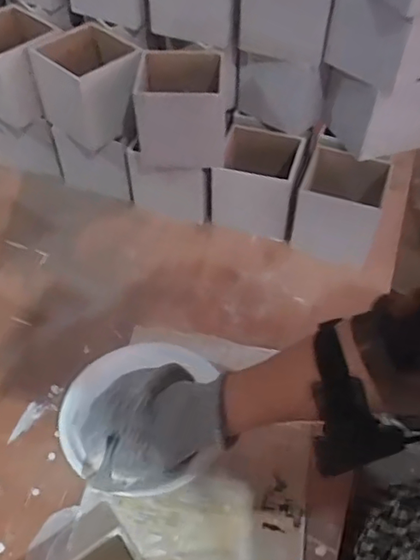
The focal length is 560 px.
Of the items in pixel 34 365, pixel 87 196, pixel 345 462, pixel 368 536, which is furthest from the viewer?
pixel 87 196

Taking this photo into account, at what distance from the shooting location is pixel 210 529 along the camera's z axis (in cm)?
55.2

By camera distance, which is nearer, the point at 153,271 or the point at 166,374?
the point at 166,374

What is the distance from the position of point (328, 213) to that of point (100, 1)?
440 mm

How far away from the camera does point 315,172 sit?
74.5 cm

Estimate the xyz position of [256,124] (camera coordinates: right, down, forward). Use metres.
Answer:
(0.070, -0.235, 0.854)

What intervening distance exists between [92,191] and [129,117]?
0.596 feet

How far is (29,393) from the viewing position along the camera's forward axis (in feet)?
2.196

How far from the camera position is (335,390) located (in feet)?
1.335

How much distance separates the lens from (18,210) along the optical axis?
877 millimetres

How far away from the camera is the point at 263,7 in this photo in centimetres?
73.8

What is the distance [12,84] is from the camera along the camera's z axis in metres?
0.787

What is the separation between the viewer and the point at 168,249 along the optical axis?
81.9cm

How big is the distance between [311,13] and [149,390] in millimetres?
552

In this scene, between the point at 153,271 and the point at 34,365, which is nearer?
the point at 34,365

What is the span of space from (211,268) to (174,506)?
1.088 ft

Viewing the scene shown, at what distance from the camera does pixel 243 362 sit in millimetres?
681

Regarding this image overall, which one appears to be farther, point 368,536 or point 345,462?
point 368,536

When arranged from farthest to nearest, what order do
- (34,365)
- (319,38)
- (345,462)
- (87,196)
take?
(87,196) → (319,38) → (34,365) → (345,462)

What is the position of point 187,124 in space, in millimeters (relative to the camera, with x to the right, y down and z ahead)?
(-28, -200, 727)

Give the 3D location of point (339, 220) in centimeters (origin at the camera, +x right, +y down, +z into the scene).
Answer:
(17.3, -8.0, 74.2)

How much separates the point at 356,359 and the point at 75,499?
1.154 feet

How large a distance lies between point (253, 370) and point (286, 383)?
3.1cm
